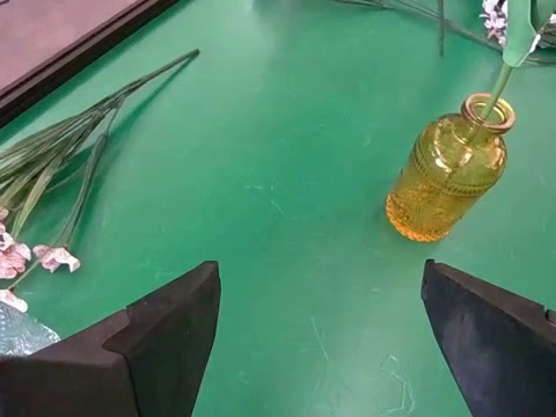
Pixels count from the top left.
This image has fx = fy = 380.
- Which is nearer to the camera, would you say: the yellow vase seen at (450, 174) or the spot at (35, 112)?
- The yellow vase seen at (450, 174)
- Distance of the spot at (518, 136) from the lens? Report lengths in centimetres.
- About 40.0 cm
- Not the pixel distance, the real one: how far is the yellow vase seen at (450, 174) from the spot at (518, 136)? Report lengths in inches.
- About 8.3 in
